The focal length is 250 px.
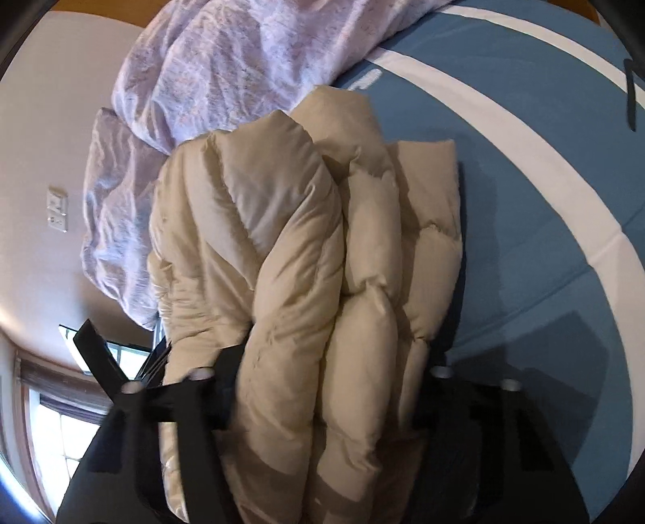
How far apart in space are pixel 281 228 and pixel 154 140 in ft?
1.275

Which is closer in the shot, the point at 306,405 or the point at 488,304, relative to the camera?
the point at 306,405

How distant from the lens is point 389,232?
0.079m

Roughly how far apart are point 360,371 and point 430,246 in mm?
54

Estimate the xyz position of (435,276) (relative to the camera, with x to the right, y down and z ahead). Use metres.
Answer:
(0.043, 0.006, 0.087)

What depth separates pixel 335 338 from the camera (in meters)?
0.074

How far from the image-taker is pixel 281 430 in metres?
0.060

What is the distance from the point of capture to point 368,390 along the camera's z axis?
0.210ft

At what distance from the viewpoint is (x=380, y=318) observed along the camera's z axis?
0.230ft

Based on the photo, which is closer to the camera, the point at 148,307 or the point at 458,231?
the point at 458,231

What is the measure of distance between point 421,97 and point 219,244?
0.179 meters

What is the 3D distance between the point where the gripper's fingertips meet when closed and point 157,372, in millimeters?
154

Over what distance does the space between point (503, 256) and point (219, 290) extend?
5.11 inches

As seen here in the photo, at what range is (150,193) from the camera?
39.3cm

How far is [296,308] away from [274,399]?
28 millimetres

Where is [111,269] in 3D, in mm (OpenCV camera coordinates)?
(-601, 21, 522)

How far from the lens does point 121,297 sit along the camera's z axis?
23.67 inches

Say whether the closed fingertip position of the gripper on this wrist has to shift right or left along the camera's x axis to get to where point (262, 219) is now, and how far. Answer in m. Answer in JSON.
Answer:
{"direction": "left", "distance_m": 0.021}

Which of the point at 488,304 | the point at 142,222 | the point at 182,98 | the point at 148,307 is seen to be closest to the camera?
the point at 488,304

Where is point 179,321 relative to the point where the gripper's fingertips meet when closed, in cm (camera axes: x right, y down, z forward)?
(-8.7, 0.0, 0.1)

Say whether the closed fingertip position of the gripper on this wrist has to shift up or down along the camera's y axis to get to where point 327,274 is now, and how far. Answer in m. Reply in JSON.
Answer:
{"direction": "up", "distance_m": 0.032}

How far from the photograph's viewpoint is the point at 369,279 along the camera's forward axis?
0.248 feet

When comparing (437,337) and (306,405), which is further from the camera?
(437,337)

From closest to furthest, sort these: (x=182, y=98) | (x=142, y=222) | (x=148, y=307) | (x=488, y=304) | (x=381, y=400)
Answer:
(x=381, y=400), (x=488, y=304), (x=182, y=98), (x=142, y=222), (x=148, y=307)

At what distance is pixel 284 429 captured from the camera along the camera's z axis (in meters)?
0.061

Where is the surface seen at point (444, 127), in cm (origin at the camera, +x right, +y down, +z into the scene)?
(8.0, -8.8, 13.1)

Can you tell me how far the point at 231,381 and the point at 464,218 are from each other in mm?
124
